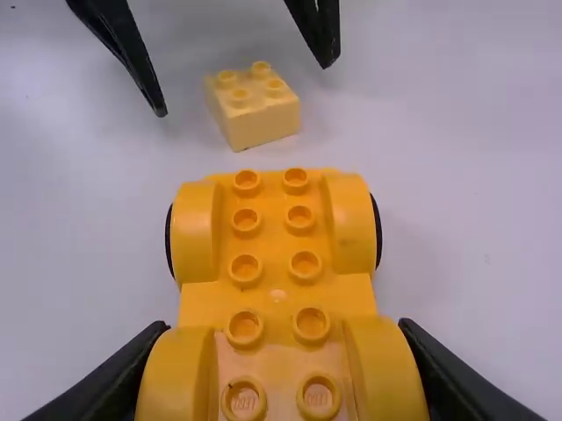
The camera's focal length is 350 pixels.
[INFO] depth at the pale yellow block at (255, 115): 14.4 centimeters
[INFO] the spot at (517, 165) distance from lens: 14.7 centimeters
[INFO] relative depth the spot at (423, 39) wrt the spot at (28, 267): 10.0 centimeters
